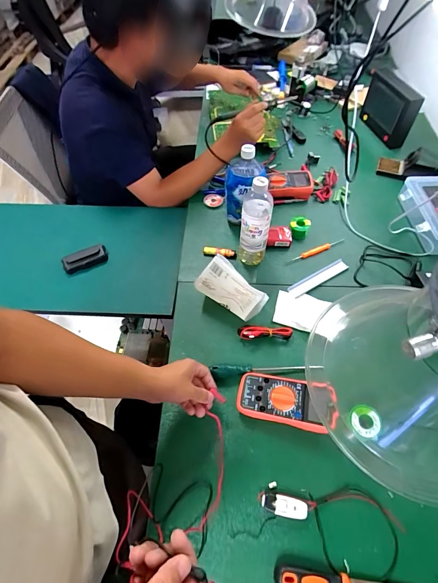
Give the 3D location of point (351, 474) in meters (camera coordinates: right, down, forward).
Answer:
(0.221, 0.305, 0.537)

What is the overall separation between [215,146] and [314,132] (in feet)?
1.573

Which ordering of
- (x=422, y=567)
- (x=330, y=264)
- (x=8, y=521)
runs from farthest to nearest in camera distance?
1. (x=330, y=264)
2. (x=422, y=567)
3. (x=8, y=521)

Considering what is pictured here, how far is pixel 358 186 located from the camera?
3.084 ft

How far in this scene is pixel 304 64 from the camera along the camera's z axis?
3.904ft

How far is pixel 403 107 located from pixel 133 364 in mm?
1043

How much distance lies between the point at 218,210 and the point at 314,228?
10.36 inches

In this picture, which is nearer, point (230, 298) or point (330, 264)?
point (230, 298)

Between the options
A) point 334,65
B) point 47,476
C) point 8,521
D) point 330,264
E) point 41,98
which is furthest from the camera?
point 334,65

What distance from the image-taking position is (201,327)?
695 mm

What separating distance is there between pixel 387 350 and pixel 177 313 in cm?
42.6

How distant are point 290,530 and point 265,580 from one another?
74 millimetres

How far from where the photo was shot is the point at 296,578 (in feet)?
1.499

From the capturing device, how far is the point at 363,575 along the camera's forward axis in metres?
0.474

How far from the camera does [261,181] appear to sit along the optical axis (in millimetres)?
611

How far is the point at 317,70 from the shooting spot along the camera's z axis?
4.436ft

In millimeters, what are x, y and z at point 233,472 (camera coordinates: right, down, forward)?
(25, 313, 555)

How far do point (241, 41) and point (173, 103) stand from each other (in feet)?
4.073

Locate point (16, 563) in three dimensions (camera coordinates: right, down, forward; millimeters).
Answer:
(-151, 203, 240)

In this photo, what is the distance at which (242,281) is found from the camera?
639 millimetres

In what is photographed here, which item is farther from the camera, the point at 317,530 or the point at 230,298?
the point at 230,298

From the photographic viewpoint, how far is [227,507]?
20.62 inches

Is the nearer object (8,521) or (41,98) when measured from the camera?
(8,521)
